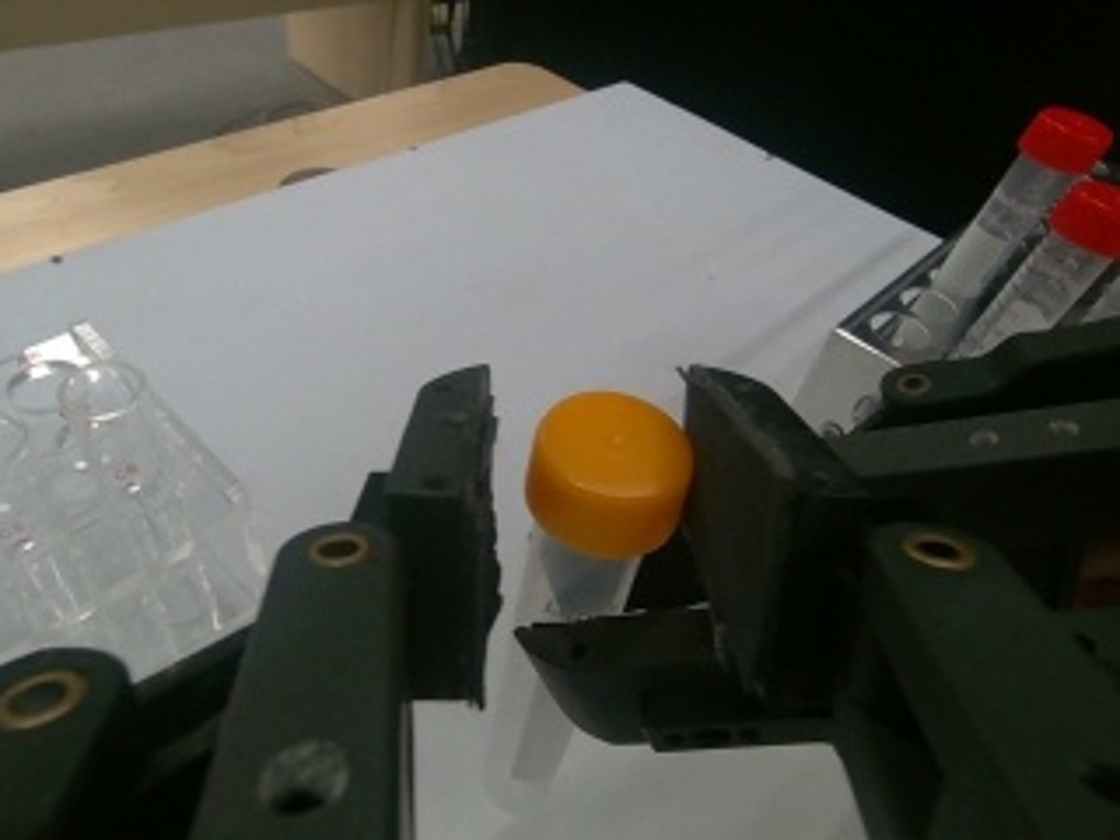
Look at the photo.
**I'd like to know which is nearer the camera: the red cap at column 1065, row 141 or the orange-capped tube at column 610, row 446.**
It's the orange-capped tube.

**How wide is the red cap at column 1065, row 141, for grasping purposes?**
Probably around 2.1 cm.

**How distant is the orange-capped tube at column 610, row 446 from the red cap at column 1065, row 141?**
Around 21.0 cm, point to point.

